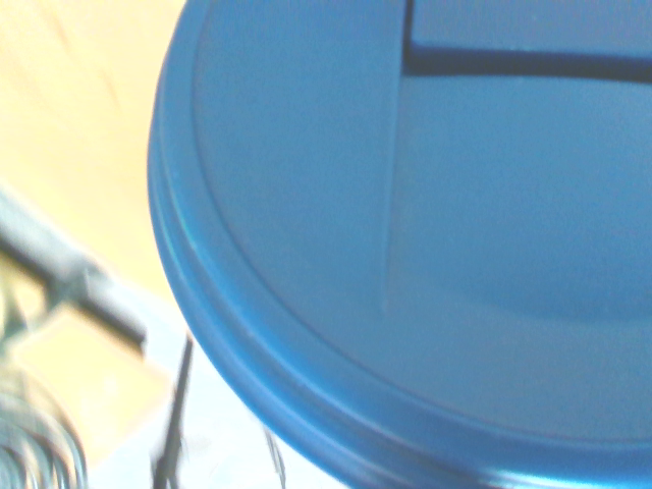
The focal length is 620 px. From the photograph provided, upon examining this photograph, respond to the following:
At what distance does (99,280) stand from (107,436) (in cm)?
12.6

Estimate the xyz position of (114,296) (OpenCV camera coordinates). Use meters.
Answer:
(-0.140, 0.038, 0.408)

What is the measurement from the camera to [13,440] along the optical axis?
1.449 ft

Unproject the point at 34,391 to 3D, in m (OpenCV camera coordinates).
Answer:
(-0.202, 0.106, 0.431)

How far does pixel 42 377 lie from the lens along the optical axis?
42.7 cm

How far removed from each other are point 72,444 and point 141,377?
2.98 inches

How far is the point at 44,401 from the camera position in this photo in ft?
1.426

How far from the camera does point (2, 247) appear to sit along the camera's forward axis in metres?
0.385

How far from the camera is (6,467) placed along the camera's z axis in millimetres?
447

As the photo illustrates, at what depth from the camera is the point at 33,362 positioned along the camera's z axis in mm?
421

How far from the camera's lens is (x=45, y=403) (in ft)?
1.428

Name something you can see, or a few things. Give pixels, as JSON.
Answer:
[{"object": "blue lid", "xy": [408, 256]}]

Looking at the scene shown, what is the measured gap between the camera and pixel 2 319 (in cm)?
40.5
